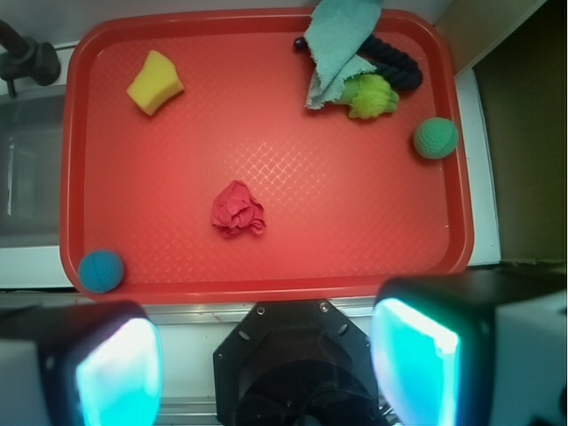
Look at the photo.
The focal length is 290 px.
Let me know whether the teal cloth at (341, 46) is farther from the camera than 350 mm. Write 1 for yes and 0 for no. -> 0
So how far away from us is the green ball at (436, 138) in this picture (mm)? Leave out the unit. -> 278
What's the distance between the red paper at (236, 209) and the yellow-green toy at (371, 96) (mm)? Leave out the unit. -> 169
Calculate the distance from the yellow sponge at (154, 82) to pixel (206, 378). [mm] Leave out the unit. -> 292
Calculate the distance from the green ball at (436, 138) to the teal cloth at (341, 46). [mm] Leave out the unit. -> 127
